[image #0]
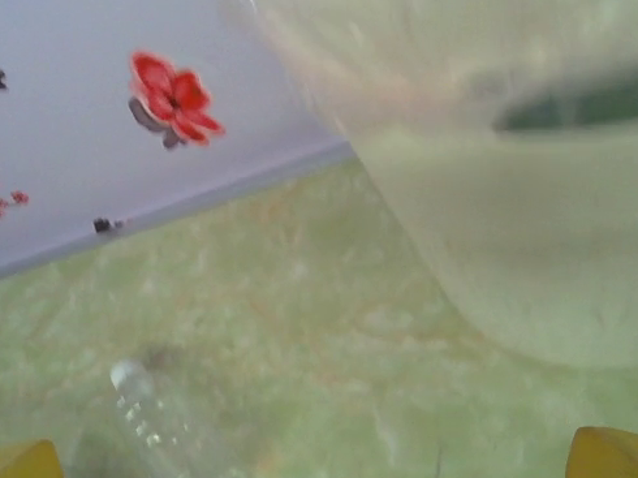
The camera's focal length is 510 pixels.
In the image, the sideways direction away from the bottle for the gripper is right.
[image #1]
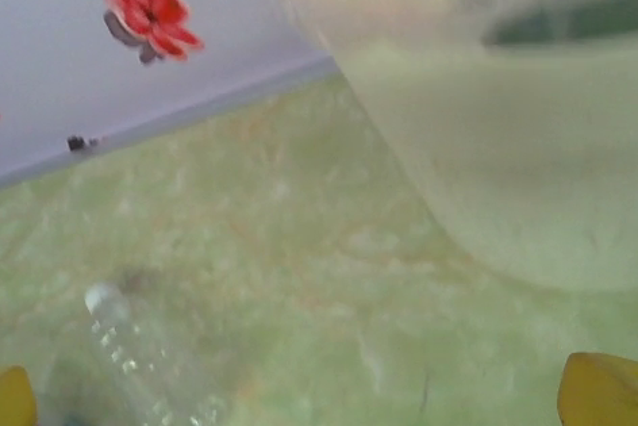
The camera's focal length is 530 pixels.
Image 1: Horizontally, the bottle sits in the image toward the left.
